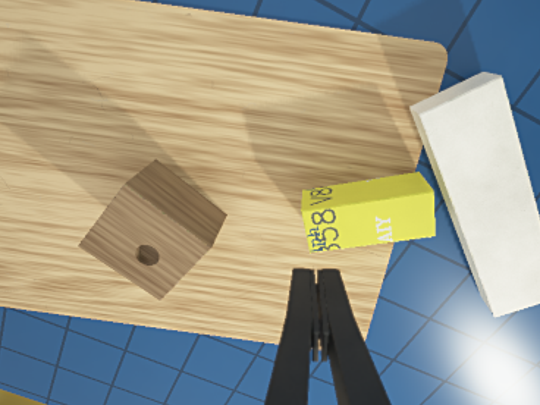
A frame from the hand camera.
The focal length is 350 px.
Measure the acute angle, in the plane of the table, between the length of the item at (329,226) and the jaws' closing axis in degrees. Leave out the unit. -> 12
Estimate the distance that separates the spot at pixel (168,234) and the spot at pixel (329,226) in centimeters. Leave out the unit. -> 10
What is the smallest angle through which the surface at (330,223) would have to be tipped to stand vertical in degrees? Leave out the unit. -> 90
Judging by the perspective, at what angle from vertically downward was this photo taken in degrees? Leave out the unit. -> 26
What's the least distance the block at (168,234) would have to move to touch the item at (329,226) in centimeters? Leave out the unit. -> 6
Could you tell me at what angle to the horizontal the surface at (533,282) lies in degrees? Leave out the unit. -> 0
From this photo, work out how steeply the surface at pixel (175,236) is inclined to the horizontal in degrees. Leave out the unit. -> 0
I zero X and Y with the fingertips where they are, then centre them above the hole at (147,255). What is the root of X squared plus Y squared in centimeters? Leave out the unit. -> 10
